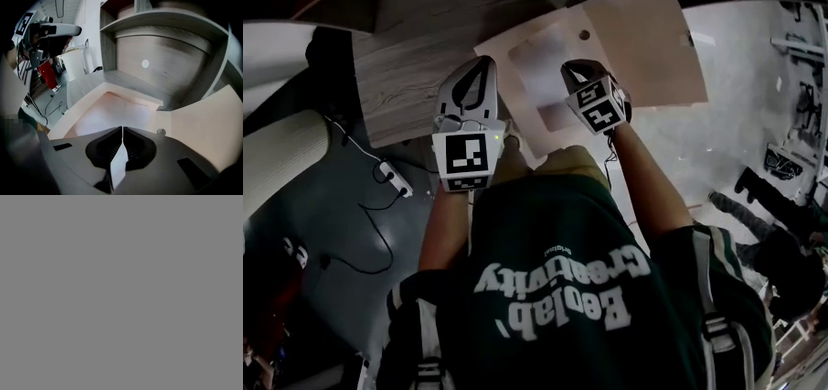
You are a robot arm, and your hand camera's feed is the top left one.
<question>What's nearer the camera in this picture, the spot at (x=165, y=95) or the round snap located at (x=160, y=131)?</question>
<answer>round snap located at (x=160, y=131)</answer>
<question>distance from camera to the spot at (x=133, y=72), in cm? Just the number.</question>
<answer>42.1</answer>
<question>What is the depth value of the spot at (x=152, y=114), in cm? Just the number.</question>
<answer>19.3</answer>
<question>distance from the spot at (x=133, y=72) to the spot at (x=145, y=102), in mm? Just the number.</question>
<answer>313</answer>
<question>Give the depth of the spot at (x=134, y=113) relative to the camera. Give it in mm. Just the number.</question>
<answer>196</answer>
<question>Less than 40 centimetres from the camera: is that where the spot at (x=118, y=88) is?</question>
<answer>Yep.</answer>
